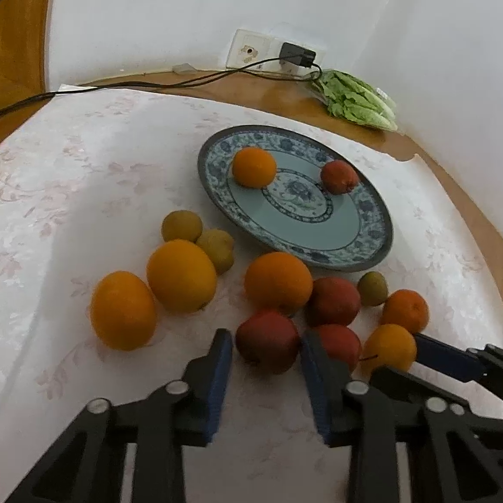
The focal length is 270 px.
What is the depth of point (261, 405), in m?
0.122
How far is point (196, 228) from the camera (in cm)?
14.7
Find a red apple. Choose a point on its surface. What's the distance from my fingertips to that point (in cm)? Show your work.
Where the fingertips would meet: pixel (263, 338), depth ~ 13.1 cm
Red apple: pixel (268, 341), depth ~ 11.5 cm
Ahead = object depth - fingertip depth = 11.5 - 13.1 = -1.6 cm
Right of the fingertips ~ 0.2 cm
Down from the fingertips ~ -0.3 cm
Total distance = sqrt(ahead**2 + right**2 + down**2) = sqrt((-1.6)**2 + 0.2**2 + (-0.3)**2) = 1.6 cm
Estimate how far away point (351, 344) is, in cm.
12.6
